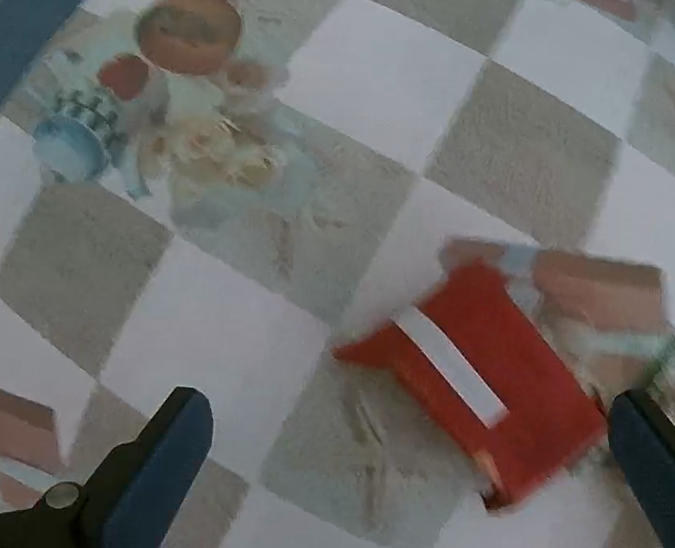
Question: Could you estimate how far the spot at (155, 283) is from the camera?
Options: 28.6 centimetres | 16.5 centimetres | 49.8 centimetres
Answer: 16.5 centimetres

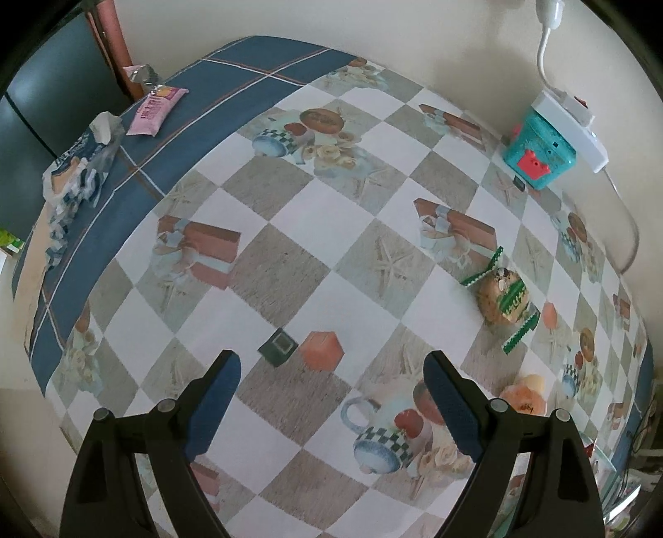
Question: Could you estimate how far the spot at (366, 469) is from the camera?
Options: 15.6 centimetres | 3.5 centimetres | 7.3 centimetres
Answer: 15.6 centimetres

